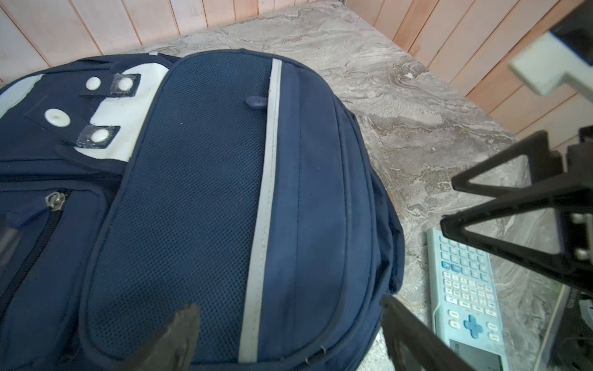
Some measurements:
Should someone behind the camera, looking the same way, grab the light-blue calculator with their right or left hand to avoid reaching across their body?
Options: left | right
right
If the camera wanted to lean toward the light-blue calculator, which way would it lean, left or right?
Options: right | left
right
